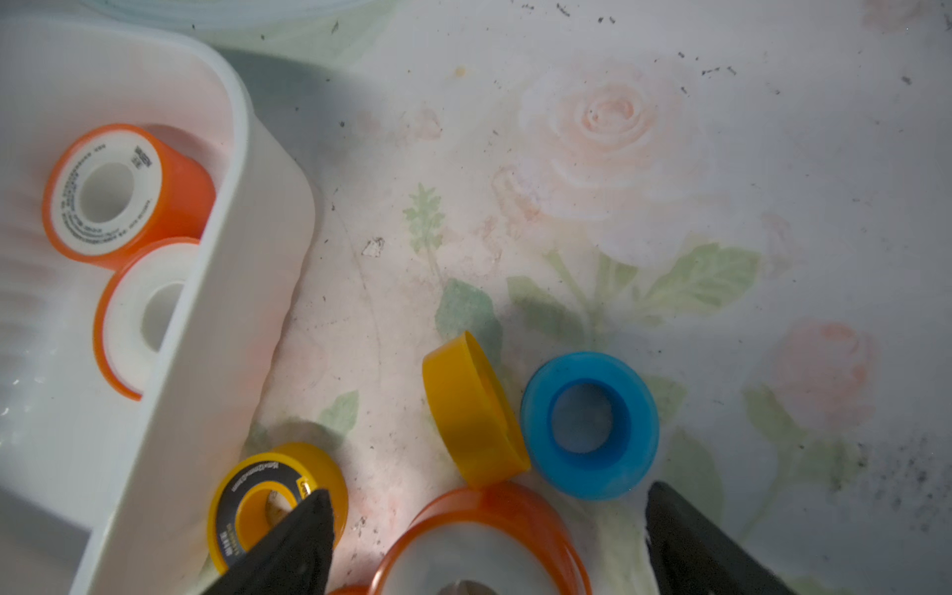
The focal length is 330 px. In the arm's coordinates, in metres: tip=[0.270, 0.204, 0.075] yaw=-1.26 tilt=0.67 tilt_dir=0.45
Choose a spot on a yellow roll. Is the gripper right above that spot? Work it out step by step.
Yellow roll: at (474, 416)
Going straight down, the gripper lands at: (489, 476)
Gap right in the image: about -0.004 m
Gap up in the image: about 0.020 m
Image right, in the arm's axes = (cos(yaw), sin(yaw)) = (cos(-1.26), sin(-1.26)) = (0.306, -0.952)
Image up, in the arm's axes = (-sin(yaw), cos(yaw)) = (0.952, 0.306)
Move = gap right * image right + gap up * image up = -0.004 * (0.306, -0.952) + 0.020 * (0.952, 0.306) = (0.018, 0.010) m
Target = tip + move = (0.270, 0.204) + (0.018, 0.010) = (0.288, 0.214) m
Distance to move = sqrt(0.018^2 + 0.010^2) = 0.021 m
Lined up (within 0.02 m)? 0.021 >= 0.02, so no
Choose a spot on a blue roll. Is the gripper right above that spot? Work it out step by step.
Blue roll: at (600, 474)
Going straight down, the gripper lands at: (489, 476)
Gap right in the image: about 0.043 m
Gap up in the image: about -0.002 m
Image right, in the arm's axes = (cos(yaw), sin(yaw)) = (cos(-1.26), sin(-1.26)) = (0.306, -0.952)
Image up, in the arm's axes = (-sin(yaw), cos(yaw)) = (0.952, 0.306)
Move = gap right * image right + gap up * image up = 0.043 * (0.306, -0.952) + (-0.002) * (0.952, 0.306) = (0.011, -0.042) m
Target = tip + move = (0.270, 0.204) + (0.011, -0.042) = (0.281, 0.162) m
Distance to move = sqrt(0.011^2 + (-0.042)^2) = 0.043 m
Lined up (within 0.02 m)? 0.043 >= 0.02, so no
